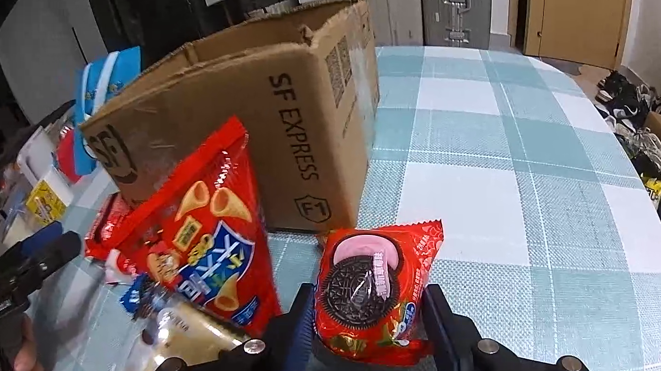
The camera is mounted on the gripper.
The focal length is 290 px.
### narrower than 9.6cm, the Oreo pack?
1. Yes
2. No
1

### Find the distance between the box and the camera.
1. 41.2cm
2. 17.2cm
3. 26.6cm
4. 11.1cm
4

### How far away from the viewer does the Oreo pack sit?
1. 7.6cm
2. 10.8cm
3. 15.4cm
2

